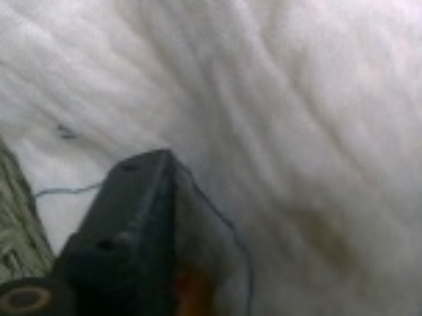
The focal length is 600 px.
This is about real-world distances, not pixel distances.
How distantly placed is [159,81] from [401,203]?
38mm

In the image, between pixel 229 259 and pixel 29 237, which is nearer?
pixel 229 259

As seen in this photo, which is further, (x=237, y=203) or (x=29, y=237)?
(x=29, y=237)

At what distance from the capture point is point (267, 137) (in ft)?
0.26

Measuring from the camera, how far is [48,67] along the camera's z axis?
0.09 m

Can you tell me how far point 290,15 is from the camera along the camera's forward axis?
76mm

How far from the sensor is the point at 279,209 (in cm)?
8.2

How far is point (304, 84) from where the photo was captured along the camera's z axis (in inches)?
3.04

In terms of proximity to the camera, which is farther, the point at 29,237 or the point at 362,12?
the point at 29,237

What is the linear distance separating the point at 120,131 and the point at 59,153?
0.01m

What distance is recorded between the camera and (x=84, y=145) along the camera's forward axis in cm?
9.7

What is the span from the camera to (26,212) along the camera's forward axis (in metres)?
0.13

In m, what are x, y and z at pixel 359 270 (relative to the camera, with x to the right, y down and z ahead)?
(0.020, 0.015, 0.081)

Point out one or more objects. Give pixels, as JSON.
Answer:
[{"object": "cloth", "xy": [276, 65]}]

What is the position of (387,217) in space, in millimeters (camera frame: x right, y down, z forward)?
(23, 8, 79)

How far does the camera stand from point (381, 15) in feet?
0.25

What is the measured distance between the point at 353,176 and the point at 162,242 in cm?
2.8
